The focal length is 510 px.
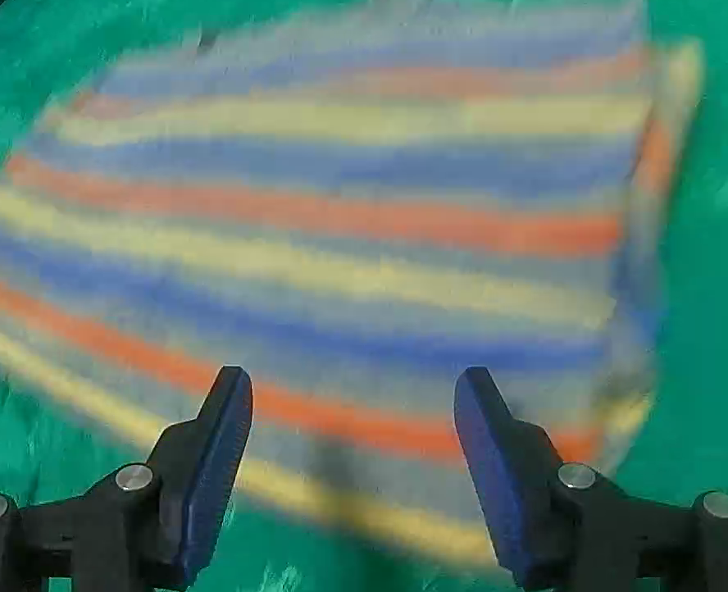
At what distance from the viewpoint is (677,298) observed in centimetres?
14.1

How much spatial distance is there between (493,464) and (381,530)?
0.07 m

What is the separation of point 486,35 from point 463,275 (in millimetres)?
128

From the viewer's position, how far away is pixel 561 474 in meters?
0.08

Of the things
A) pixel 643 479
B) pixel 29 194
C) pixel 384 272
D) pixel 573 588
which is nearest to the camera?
pixel 573 588

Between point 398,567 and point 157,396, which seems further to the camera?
point 157,396

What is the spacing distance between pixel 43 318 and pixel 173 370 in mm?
106

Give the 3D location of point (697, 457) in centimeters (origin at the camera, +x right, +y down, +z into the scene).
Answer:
(9.7, 5.0, 11.9)

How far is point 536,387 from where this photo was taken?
144mm

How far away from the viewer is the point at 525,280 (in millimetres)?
159

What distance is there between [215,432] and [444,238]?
0.11 m

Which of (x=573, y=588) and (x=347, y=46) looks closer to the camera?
(x=573, y=588)

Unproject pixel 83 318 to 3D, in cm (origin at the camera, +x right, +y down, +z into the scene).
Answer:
(-13.9, 1.4, 22.3)

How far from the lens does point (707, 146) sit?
0.16 metres

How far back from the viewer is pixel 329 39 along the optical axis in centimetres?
25.3

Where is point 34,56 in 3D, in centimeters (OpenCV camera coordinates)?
(-42.2, -29.8, 49.1)

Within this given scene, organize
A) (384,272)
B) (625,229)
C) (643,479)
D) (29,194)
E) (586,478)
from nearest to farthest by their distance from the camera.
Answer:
(586,478) < (643,479) < (625,229) < (384,272) < (29,194)

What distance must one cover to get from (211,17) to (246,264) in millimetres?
246

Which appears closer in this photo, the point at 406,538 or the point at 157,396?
the point at 406,538

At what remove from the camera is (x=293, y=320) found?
0.18 metres

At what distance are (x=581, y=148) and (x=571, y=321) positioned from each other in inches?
2.60

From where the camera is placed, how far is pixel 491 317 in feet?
0.52

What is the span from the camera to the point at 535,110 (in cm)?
18.4
